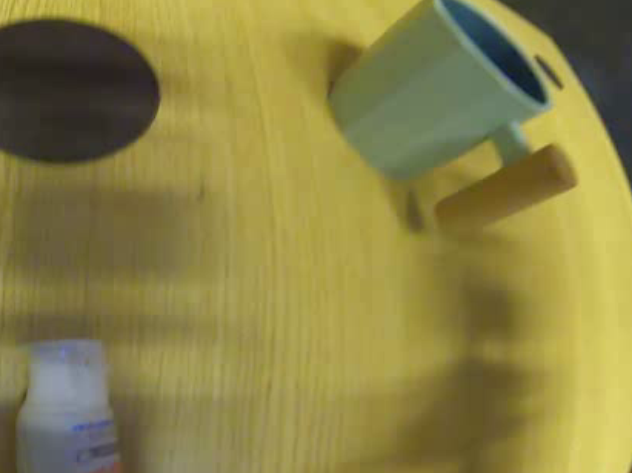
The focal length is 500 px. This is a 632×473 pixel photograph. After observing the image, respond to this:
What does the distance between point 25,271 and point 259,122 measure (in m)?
0.138

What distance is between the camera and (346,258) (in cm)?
23.7

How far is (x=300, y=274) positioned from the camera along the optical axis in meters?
0.218

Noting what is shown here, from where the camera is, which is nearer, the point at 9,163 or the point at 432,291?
the point at 9,163

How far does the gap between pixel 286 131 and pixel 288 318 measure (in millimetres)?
104

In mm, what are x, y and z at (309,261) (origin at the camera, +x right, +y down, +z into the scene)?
(-3, 13, 224)

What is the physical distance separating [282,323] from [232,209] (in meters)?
0.058

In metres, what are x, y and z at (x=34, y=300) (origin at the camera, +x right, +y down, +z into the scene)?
(-0.097, 0.025, 0.149)

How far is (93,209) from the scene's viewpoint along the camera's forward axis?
0.173 metres

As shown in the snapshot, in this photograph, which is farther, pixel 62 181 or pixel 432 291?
pixel 432 291

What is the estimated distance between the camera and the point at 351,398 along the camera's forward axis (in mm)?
216

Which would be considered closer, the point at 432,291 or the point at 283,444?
the point at 283,444

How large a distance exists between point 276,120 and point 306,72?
0.053 m

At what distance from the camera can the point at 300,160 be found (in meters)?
0.242

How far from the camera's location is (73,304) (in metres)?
0.157

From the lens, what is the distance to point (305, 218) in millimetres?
230

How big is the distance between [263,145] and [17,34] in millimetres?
129

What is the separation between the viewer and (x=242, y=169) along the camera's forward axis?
220mm

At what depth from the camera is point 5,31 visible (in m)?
0.180

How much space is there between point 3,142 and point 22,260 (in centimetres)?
5.7

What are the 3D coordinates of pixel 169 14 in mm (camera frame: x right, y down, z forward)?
(-62, -138, 237)
